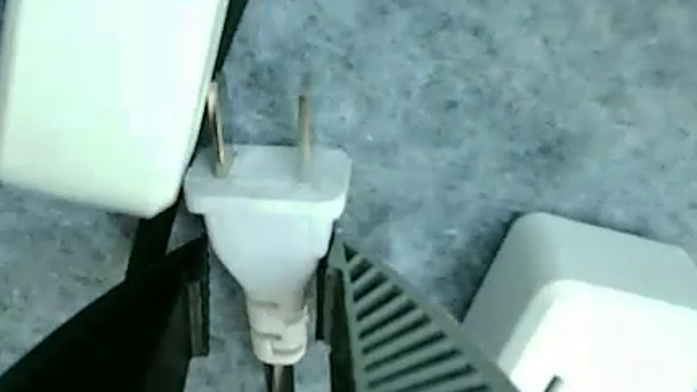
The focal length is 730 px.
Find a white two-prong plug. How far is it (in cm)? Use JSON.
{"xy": [266, 206], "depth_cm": 10.7}
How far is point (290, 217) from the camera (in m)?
0.108
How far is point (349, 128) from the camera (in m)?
0.112
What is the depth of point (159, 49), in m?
0.075
